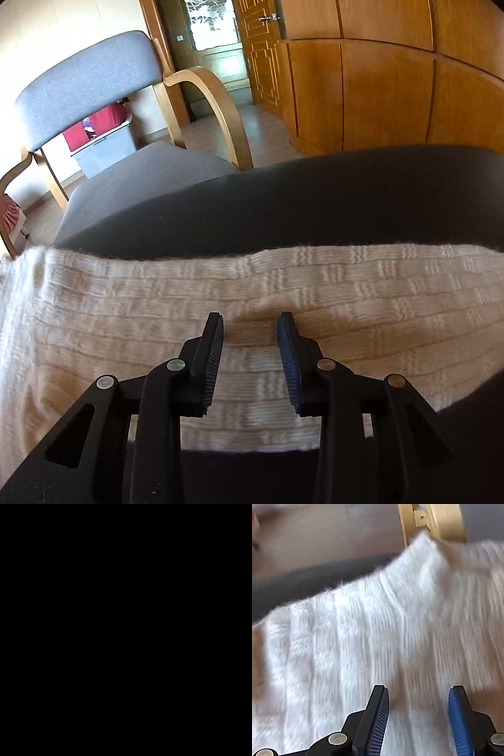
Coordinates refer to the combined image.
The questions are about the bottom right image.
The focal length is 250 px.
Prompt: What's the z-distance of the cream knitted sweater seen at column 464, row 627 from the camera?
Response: around 147 mm

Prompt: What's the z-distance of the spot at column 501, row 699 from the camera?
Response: around 114 mm

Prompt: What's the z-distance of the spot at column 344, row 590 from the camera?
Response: around 193 mm

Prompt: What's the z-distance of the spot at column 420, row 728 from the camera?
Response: around 118 mm

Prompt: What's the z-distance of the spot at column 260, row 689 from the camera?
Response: around 154 mm

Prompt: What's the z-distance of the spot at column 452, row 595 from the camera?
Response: around 163 mm

